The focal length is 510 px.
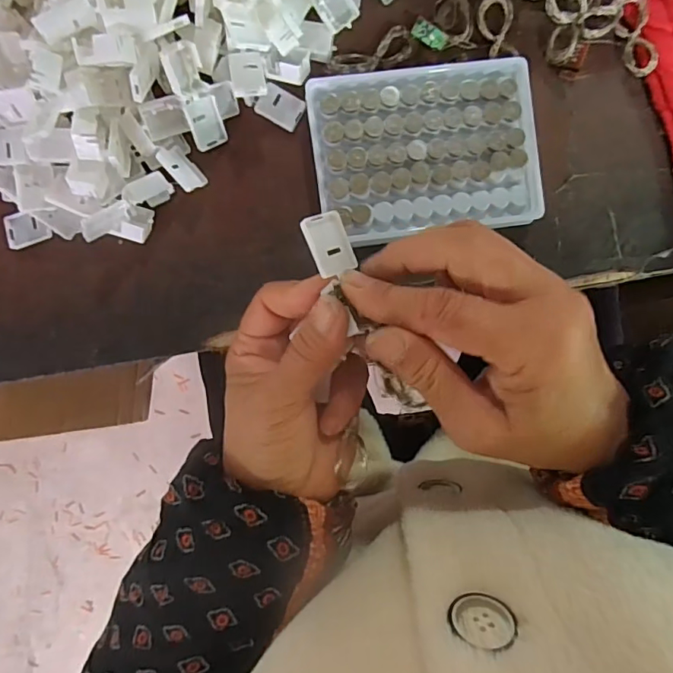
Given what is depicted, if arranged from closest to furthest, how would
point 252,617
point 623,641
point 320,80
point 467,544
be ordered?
1. point 623,641
2. point 467,544
3. point 252,617
4. point 320,80

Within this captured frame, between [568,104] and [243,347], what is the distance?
254 mm

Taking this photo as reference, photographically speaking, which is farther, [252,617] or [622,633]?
[252,617]

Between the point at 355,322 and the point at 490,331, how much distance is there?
5.9cm

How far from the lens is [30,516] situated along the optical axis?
1054 millimetres

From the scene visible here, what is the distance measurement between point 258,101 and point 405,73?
0.295 ft

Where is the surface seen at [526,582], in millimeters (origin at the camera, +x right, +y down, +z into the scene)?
(73, 94, 193)

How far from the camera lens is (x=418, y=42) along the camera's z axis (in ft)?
1.007

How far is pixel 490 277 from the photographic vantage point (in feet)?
0.651

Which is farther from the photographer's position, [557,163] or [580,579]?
[557,163]

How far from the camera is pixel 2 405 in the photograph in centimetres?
79.9

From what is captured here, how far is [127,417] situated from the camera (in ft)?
2.578

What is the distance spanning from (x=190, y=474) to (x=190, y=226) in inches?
5.86

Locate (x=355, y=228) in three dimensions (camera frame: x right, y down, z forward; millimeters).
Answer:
(11, -64, 297)

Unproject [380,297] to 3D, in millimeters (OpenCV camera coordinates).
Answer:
(18, -16, 209)

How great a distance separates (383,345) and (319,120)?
6.35 inches

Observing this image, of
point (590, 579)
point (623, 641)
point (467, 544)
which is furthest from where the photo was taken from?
point (467, 544)

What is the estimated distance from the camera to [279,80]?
29.8 cm

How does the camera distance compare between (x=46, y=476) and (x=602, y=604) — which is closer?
(x=602, y=604)

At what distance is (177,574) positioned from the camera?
24.8 cm

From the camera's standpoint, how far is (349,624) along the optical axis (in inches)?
8.10

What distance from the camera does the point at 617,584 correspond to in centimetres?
18.3

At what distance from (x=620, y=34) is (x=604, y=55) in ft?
0.045
